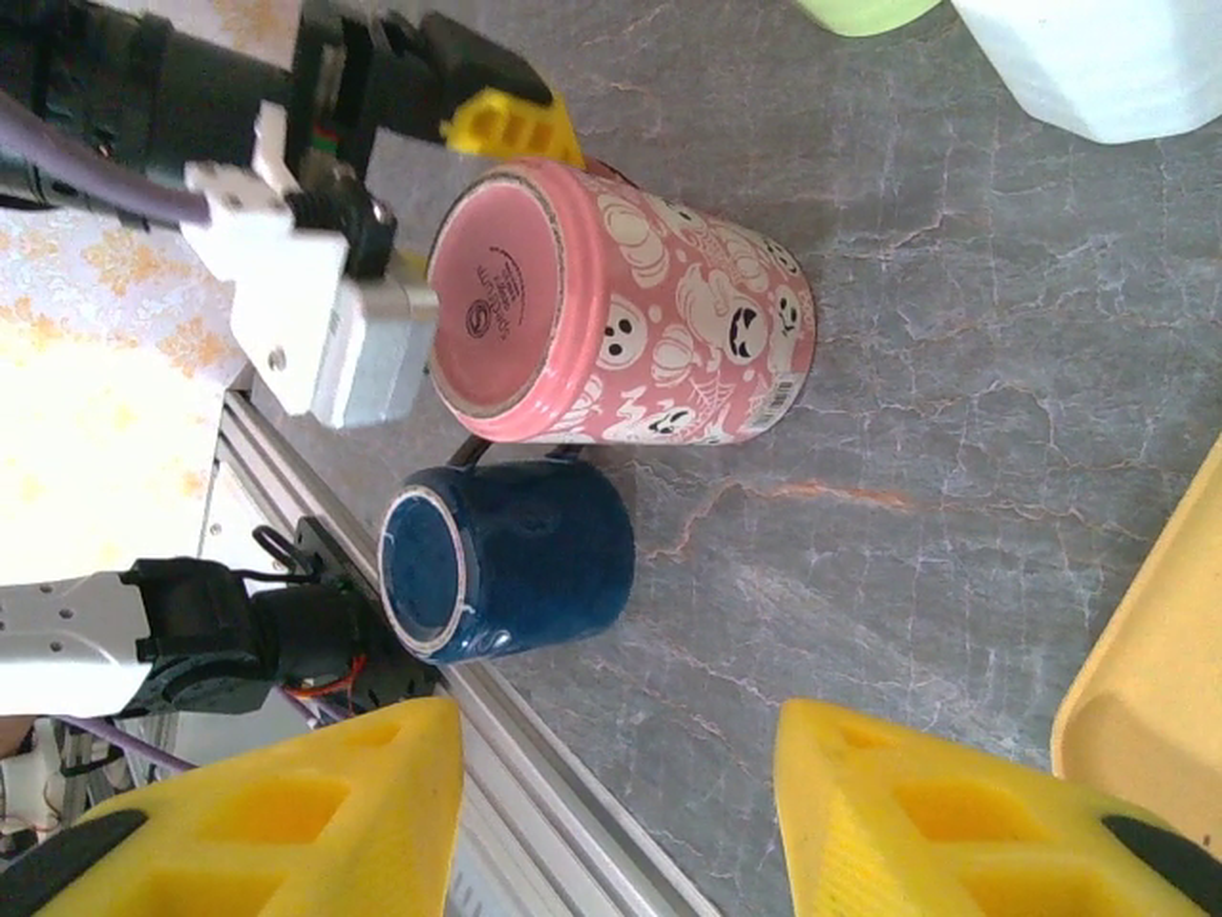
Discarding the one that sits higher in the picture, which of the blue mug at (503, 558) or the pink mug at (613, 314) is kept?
the blue mug

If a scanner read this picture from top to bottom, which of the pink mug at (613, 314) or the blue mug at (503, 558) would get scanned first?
the pink mug

